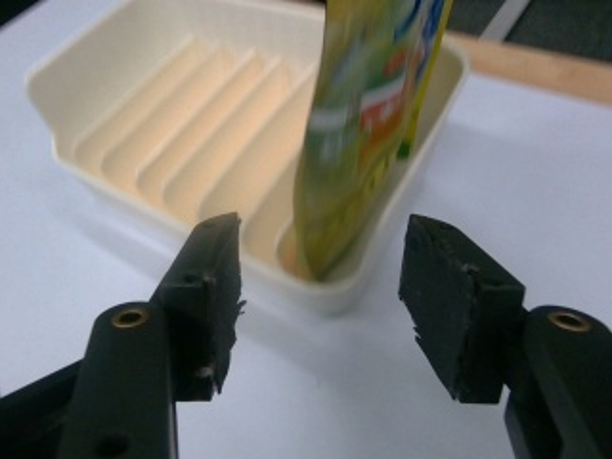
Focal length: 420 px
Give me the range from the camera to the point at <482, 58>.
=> It's roughly 14.9in from the lens.
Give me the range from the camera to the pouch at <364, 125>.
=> It's roughly 6.1in from the lens.
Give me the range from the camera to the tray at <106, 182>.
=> It's roughly 9.4in from the lens.
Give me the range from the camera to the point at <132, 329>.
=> It's roughly 2.6in from the lens.
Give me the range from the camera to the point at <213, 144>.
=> It's roughly 9.7in from the lens.
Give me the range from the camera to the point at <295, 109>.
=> It's roughly 10.4in from the lens.
